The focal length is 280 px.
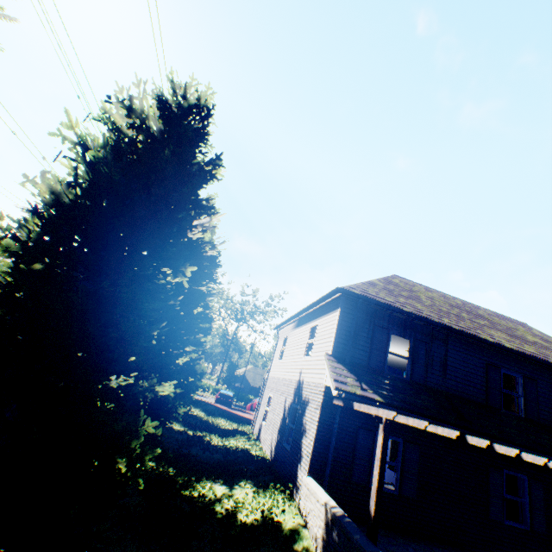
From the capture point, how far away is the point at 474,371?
1077 cm

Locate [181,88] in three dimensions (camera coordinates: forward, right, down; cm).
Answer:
(697, -239, -474)

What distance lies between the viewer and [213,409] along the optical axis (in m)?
21.5

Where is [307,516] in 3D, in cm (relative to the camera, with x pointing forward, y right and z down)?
(743, 85, 647)

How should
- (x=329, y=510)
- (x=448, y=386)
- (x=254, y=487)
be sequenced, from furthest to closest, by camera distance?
(x=448, y=386) → (x=254, y=487) → (x=329, y=510)

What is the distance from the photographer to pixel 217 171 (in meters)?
7.25

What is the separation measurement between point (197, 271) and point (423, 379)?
957 centimetres

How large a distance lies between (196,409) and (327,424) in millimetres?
15288

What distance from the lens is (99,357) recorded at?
4375 millimetres

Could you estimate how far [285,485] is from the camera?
962cm

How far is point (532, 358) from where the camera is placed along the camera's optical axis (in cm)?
1105

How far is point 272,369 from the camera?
17734mm

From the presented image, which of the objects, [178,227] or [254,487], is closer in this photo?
[178,227]

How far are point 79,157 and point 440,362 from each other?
12598 mm

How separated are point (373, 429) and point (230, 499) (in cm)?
494

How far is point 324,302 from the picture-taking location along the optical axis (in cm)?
1177

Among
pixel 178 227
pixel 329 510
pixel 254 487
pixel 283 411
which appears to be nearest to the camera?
pixel 178 227

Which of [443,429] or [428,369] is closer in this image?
[443,429]

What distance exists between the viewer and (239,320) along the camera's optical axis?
184 ft

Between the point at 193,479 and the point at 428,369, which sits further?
the point at 428,369

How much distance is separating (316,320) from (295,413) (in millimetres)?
4166

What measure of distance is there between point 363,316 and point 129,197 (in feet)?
28.1

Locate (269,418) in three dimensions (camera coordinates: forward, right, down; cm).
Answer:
(1457, -34, 754)
